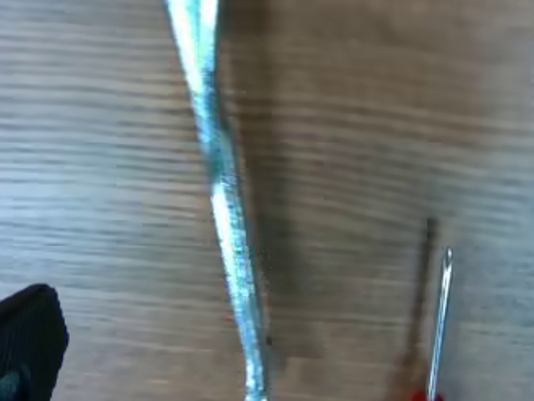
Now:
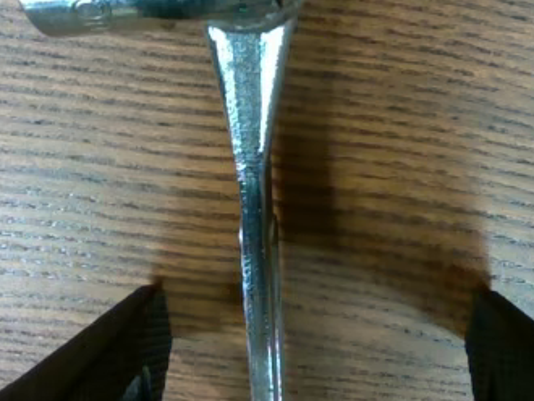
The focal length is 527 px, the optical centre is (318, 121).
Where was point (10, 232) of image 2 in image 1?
[41, 150]
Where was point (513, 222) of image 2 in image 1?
[420, 121]
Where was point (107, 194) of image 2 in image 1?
[110, 116]
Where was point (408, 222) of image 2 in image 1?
[338, 124]
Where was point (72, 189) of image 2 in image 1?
[83, 114]
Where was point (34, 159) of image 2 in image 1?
[53, 92]
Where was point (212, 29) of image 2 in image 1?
out of view
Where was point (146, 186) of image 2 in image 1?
[136, 108]
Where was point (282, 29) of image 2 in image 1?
out of view
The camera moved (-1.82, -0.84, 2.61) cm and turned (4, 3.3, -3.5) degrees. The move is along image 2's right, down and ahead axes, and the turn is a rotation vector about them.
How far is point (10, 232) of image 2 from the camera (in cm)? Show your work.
Match in image 1: (41, 150)
Lens distortion: small
Corrected for the turn = (41, 150) rotated by (-4, -3.3, 3.5) degrees = (-3, 170)
Shift in y = 170 − 232 = -62 px
Pixels from centre = 170 − 121 = 49 px
Depth = (focal length × move down − pixels from centre × move ahead) / shift = (527 × (-0.84) − 49 × 2.61) / (-62) = (-442.68 − 127.89) / (-62) = -570.57 / (-62) = 9.2 cm
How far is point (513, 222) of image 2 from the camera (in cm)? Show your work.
Match in image 1: (420, 121)
Lens distortion: small
Corrected for the turn = (420, 121) rotated by (-4, -3.3, 3.5) degrees = (388, 163)
Shift in x = 388 − 513 = -125 px
Pixels from centre = 388 − 318 = 70 px
Depth = (focal length × move right − pixels from centre × move ahead) / shift = (527 × (-1.82) − 70 × 2.61) / (-125) = (-959.14 − 182.7) / (-125) = -1141.84 / (-125) = 9.1 cm
